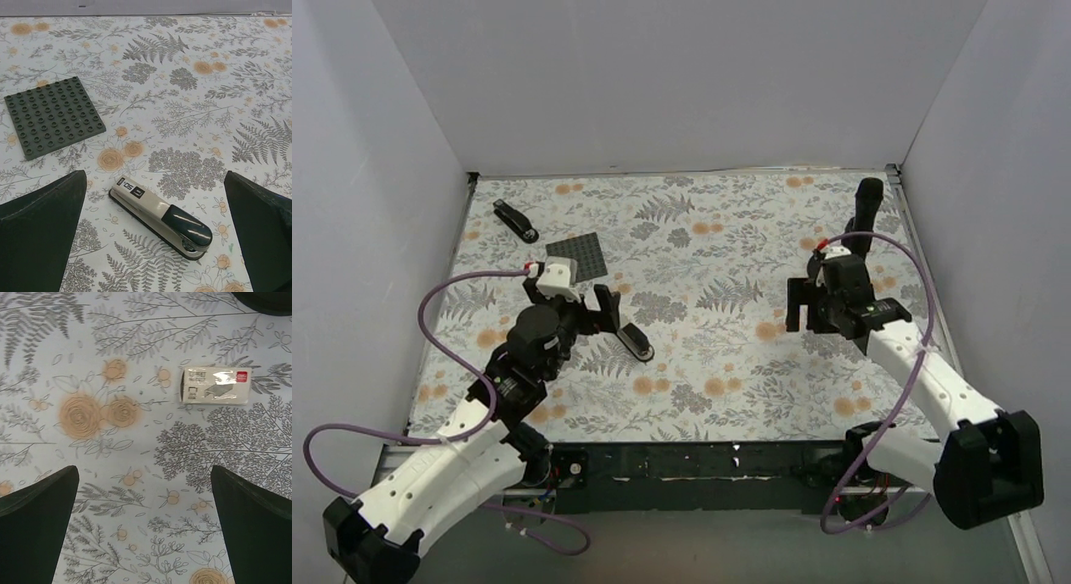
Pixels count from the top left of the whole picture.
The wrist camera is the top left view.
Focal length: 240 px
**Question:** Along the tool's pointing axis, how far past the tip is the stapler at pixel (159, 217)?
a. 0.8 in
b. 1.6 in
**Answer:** b

